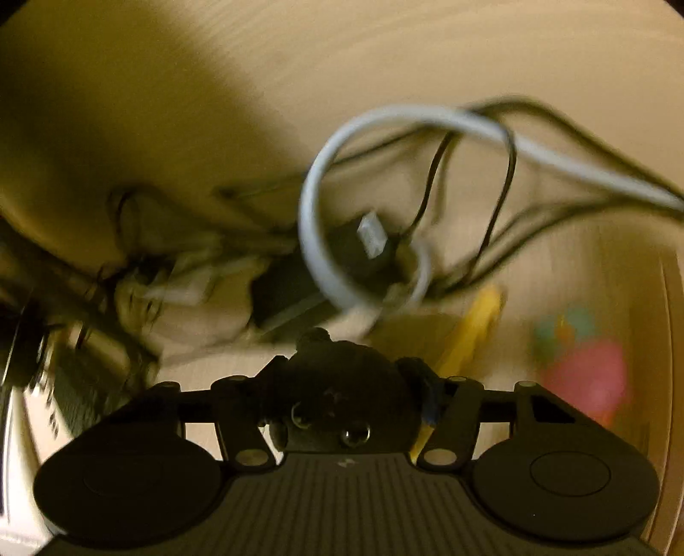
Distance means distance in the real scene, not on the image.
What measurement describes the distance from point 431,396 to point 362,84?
0.467 ft

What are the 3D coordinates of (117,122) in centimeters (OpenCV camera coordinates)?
(-18.1, -13.0, 18.0)

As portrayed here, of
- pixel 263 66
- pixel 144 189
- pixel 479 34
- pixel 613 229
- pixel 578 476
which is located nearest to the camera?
pixel 578 476

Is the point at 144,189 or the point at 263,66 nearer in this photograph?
the point at 263,66

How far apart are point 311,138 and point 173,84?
3.87 inches

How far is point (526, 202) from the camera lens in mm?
176

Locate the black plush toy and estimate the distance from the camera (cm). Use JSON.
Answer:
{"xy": [338, 398], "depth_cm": 9.4}

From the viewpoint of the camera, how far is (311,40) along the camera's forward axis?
0.117 metres

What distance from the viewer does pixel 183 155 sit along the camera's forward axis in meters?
0.208

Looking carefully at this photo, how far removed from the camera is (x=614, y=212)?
15.3 cm

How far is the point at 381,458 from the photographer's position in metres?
0.058

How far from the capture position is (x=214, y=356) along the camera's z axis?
0.871ft

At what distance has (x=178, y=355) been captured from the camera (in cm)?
28.9

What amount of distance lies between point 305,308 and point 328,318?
0.061 feet

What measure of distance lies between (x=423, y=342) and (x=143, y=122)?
25.3cm

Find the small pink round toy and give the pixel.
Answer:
(590, 377)

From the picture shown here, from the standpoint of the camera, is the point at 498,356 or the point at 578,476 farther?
the point at 498,356

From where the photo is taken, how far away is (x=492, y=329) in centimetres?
17.4

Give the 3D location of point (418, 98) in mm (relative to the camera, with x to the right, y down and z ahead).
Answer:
(36, -93, 136)
